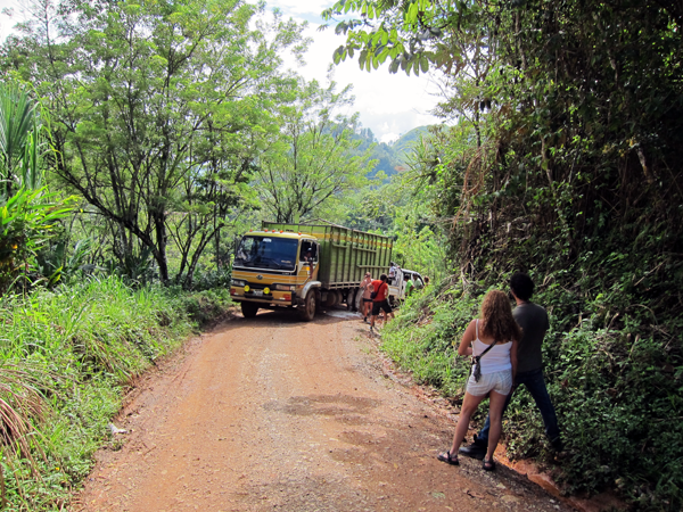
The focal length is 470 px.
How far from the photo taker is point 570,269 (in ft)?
20.9

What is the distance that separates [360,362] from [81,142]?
910cm

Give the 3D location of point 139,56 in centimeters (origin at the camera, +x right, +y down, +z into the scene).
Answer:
(-519, -513, 1212)

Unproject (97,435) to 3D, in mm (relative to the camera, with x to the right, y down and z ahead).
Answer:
(-2428, 1783, 4695)

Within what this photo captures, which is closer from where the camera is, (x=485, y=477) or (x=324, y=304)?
(x=485, y=477)

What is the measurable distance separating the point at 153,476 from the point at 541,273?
564 centimetres

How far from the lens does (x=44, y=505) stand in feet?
11.3

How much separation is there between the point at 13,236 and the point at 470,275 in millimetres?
7345

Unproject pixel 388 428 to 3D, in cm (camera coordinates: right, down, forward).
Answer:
(53, 194, 532)

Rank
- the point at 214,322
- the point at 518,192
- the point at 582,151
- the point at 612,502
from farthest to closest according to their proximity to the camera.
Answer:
the point at 214,322 > the point at 518,192 > the point at 582,151 > the point at 612,502

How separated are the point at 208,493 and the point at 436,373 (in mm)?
4288

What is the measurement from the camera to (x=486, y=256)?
29.1 feet

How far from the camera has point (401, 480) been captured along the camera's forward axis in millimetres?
4031

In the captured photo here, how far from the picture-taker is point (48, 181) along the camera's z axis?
12391mm

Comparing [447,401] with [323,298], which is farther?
[323,298]

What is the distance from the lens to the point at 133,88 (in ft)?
39.6

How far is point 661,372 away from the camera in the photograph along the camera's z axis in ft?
14.4

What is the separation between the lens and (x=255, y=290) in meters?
13.3

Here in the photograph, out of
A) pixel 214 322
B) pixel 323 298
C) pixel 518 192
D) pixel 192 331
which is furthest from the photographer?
pixel 323 298

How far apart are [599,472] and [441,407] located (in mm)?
2567

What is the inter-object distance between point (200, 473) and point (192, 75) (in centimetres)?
1193

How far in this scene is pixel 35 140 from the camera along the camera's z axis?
6.78 metres

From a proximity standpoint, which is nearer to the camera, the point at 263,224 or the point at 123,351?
the point at 123,351
